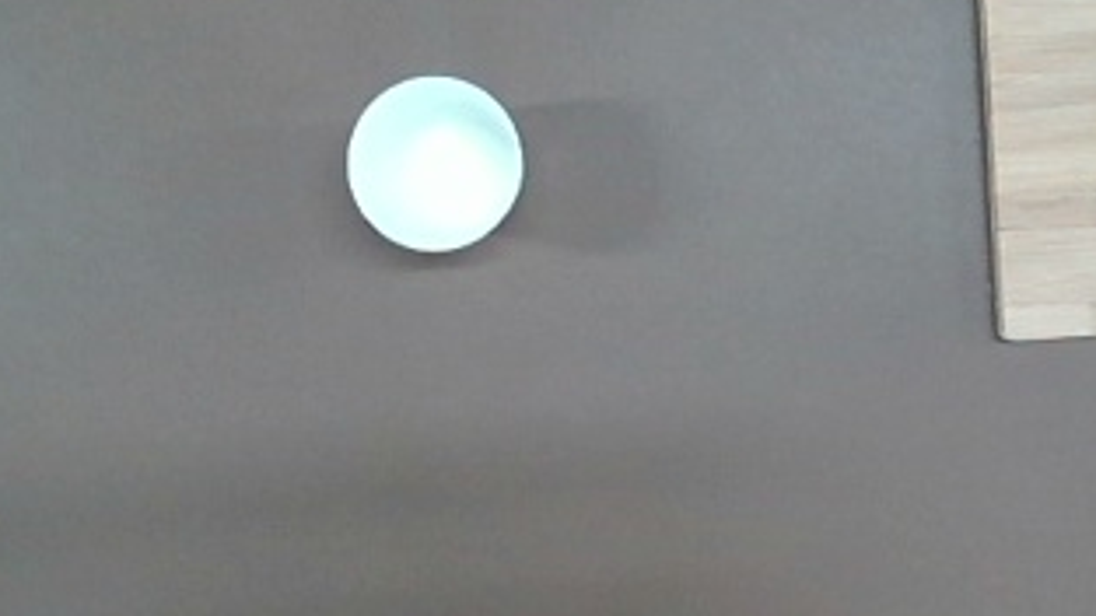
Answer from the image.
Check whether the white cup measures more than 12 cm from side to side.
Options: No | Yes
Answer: No
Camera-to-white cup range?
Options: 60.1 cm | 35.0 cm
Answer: 60.1 cm
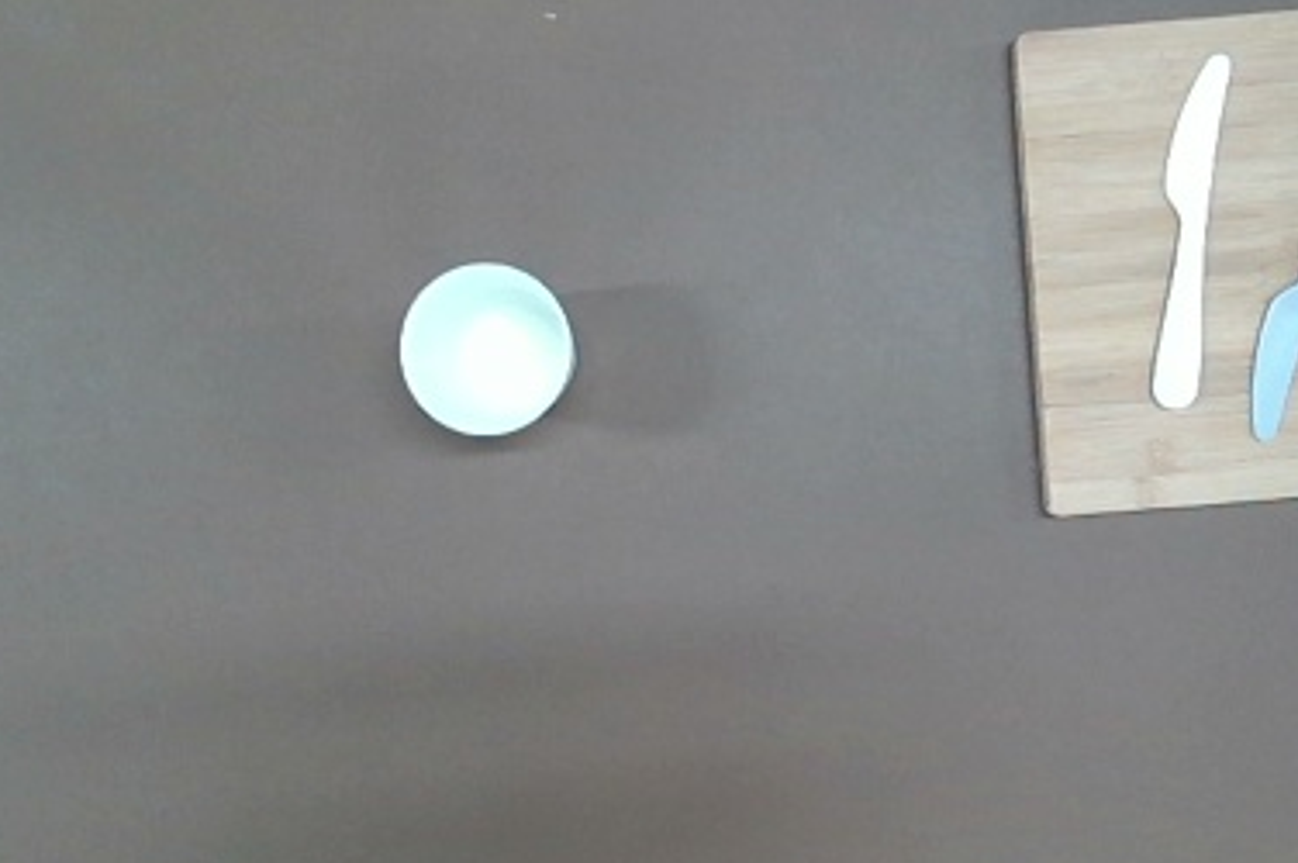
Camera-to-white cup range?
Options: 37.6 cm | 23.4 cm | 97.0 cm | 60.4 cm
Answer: 60.4 cm
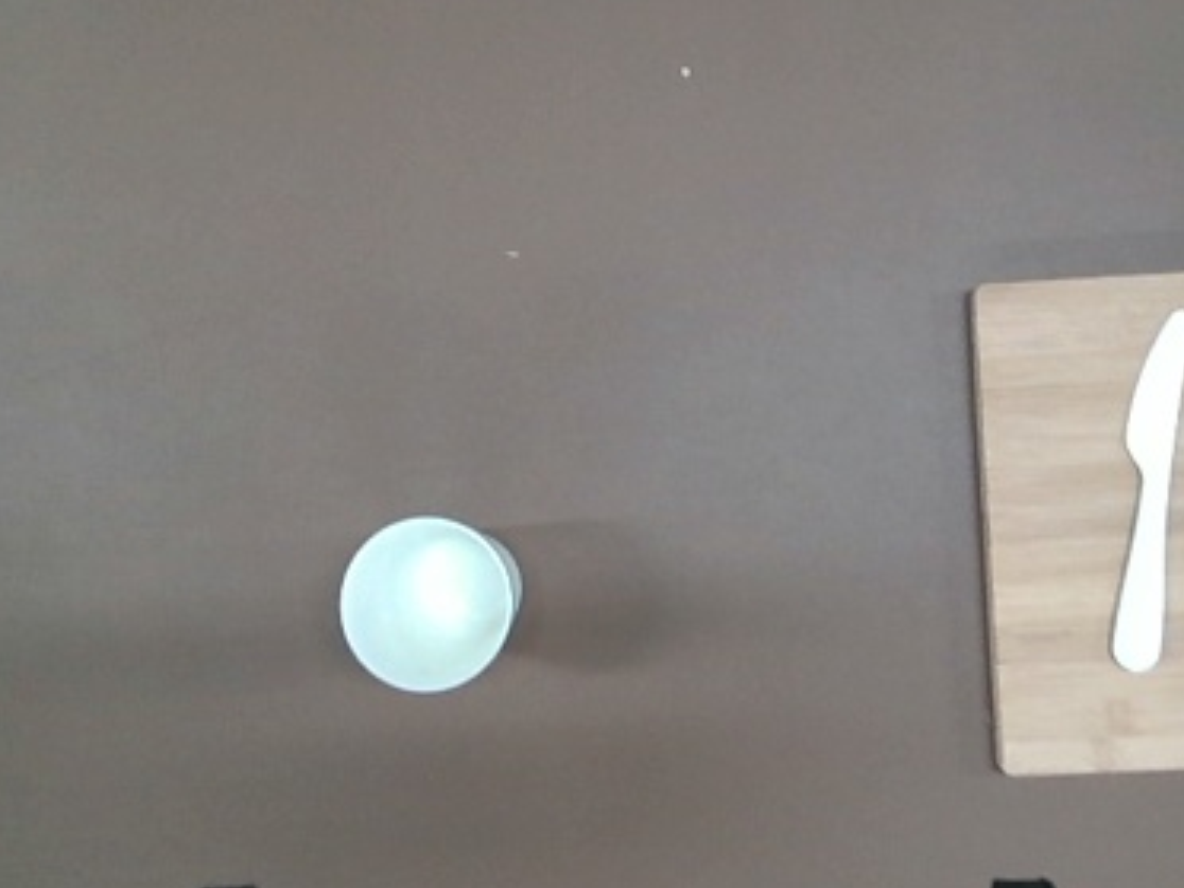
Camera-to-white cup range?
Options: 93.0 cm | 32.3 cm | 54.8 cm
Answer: 54.8 cm
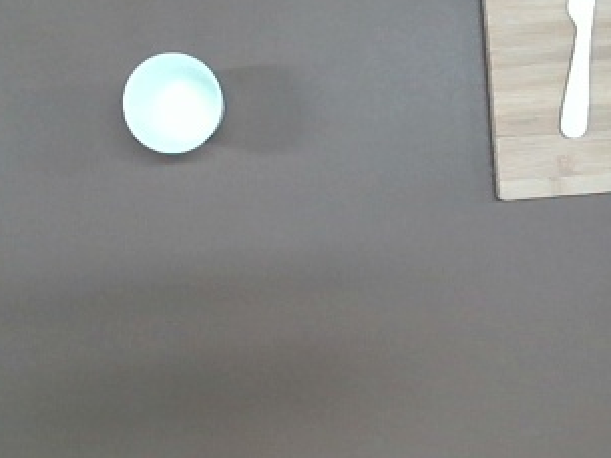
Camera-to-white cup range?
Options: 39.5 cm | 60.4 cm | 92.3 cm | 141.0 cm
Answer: 60.4 cm
